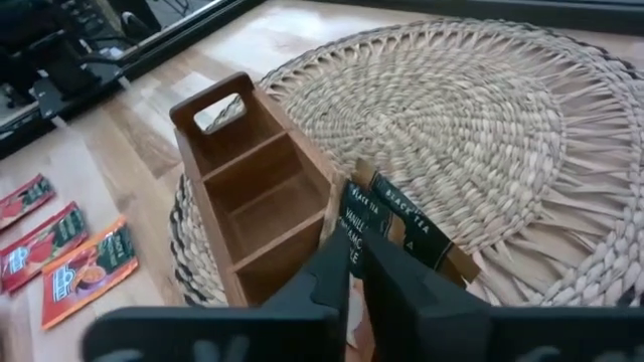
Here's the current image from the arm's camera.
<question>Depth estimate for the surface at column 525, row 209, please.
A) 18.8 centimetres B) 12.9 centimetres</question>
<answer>A</answer>
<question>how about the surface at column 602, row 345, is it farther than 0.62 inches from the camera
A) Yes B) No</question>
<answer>A</answer>
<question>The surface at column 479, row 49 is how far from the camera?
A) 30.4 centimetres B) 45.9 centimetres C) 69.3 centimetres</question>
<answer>A</answer>
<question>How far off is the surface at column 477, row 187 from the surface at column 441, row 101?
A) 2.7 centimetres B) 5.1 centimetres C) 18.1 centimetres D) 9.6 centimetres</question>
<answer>D</answer>
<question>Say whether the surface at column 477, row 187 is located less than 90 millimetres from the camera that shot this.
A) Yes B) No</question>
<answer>B</answer>
